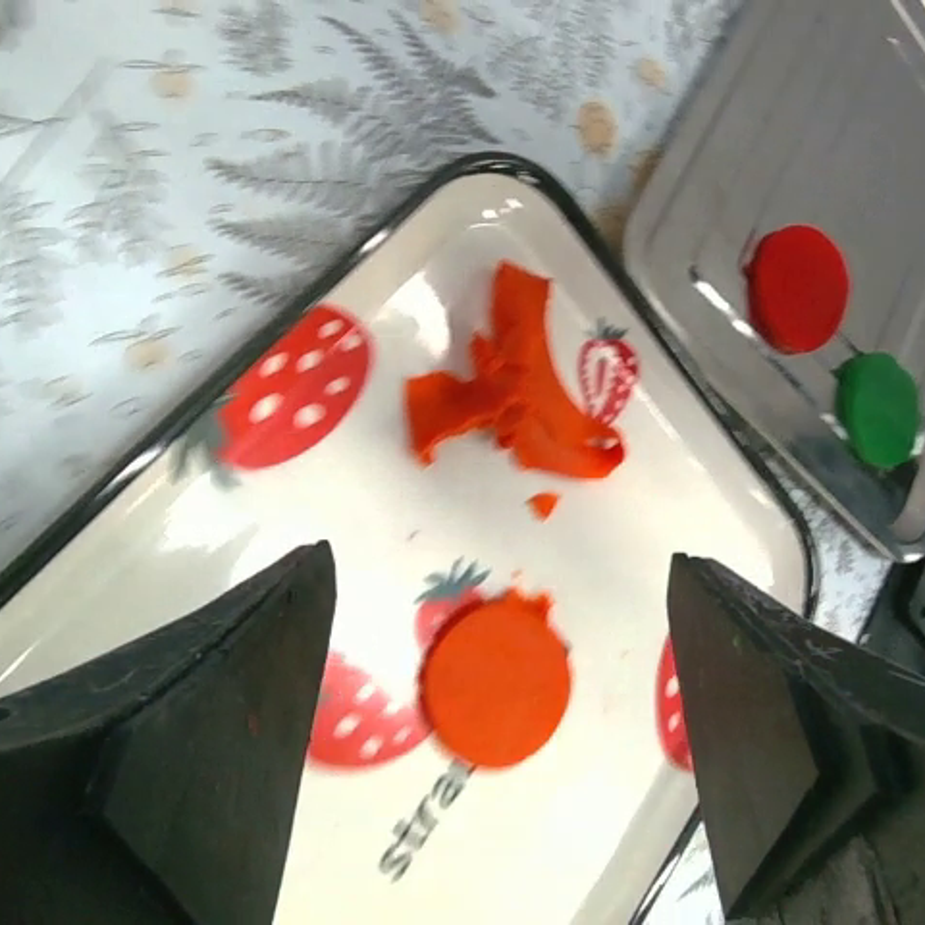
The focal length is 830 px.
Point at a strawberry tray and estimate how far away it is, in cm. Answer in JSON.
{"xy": [434, 839], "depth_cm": 30.2}
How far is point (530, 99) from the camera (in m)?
0.338
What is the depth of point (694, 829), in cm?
35.6
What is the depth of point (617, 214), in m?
0.360
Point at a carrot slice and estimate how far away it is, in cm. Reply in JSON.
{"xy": [496, 673], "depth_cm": 31.5}
